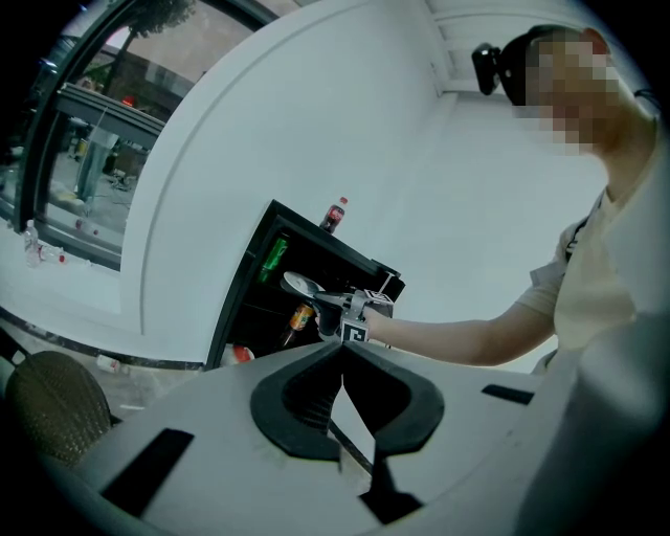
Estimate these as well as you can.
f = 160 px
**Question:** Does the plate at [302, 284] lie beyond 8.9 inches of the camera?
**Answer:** yep

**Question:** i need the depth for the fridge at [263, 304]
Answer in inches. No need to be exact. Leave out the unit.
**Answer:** 22

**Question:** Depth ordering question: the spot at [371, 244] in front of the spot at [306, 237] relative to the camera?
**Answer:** nope

